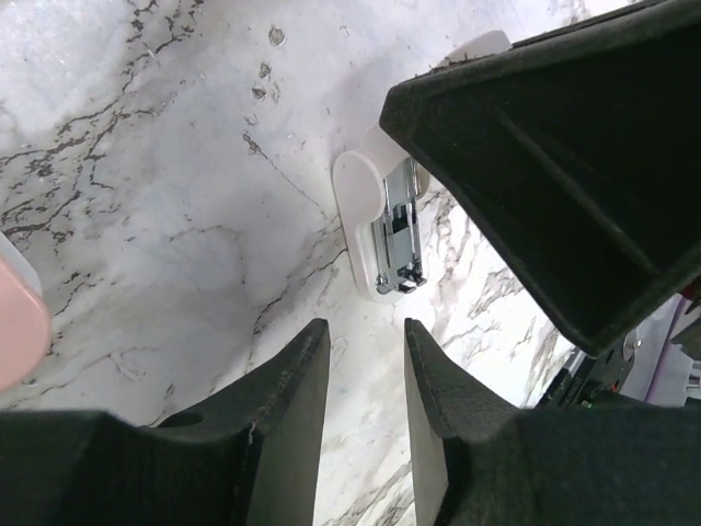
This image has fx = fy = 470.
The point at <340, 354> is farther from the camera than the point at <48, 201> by 7 centimeters.
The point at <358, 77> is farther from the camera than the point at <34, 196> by 6 centimeters.
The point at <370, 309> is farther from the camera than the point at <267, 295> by 3 centimeters.
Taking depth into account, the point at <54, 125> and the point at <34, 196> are 2 centimeters apart.
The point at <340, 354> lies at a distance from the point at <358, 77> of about 11 centimeters.
